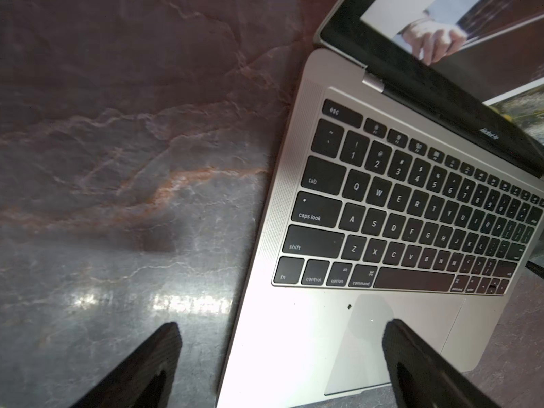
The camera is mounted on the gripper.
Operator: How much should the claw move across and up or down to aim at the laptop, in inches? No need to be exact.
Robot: Adjust 4 inches right and 1 inch up.
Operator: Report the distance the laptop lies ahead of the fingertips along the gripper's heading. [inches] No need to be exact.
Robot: Around 3 inches to go.
